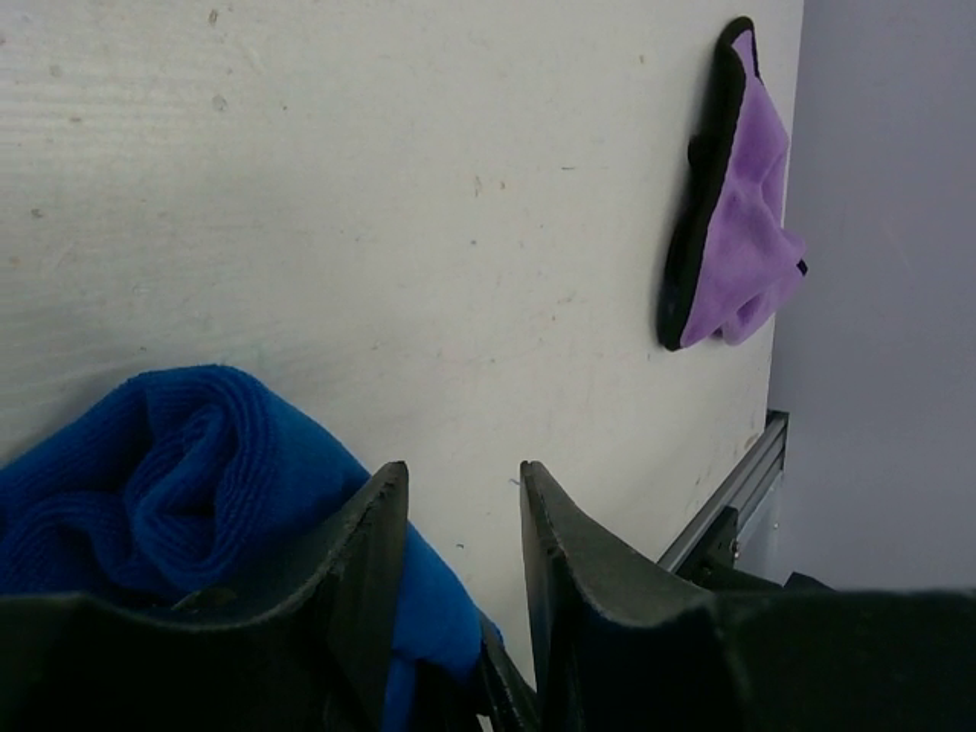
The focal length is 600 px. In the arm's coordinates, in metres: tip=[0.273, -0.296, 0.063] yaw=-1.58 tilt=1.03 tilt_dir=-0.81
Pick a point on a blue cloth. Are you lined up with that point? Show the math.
Blue cloth: at (191, 468)
Going straight down, the gripper lands at: (330, 426)
Gap right in the picture ~ -0.061 m
Gap up in the picture ~ 0.015 m (as if seen from straight overhead; perspective puts the point's pixel below the landing spot)
Picture right, in the arm's axes = (cos(yaw), sin(yaw)) = (cos(-1.58), sin(-1.58)) = (-0.009, -1.000)
Picture up, in the arm's axes = (-sin(yaw), cos(yaw)) = (1.000, -0.009)
Move = gap right * picture right + gap up * picture up = -0.061 * (-0.009, -1.000) + 0.015 * (1.000, -0.009) = (0.016, 0.061) m
Target = tip + move = (0.273, -0.296) + (0.016, 0.061) = (0.289, -0.235) m
Distance to move = sqrt(0.016**2 + 0.061**2) = 0.063 m
Lined up (within 0.02 m)? 0.063 >= 0.02, so no
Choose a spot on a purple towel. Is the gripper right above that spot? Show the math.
Purple towel: at (737, 266)
Going straight down, the gripper lands at: (330, 426)
Gap right in the picture ~ 0.264 m
Gap up in the picture ~ 0.045 m
Picture right, in the arm's axes = (cos(yaw), sin(yaw)) = (cos(-1.58), sin(-1.58)) = (-0.009, -1.000)
Picture up, in the arm's axes = (-sin(yaw), cos(yaw)) = (1.000, -0.009)
Move = gap right * picture right + gap up * picture up = 0.264 * (-0.009, -1.000) + 0.045 * (1.000, -0.009) = (0.043, -0.264) m
Target = tip + move = (0.273, -0.296) + (0.043, -0.264) = (0.316, -0.560) m
Distance to move = sqrt(0.043**2 + (-0.264)**2) = 0.267 m
Lined up (within 0.02 m)? 0.267 >= 0.02, so no
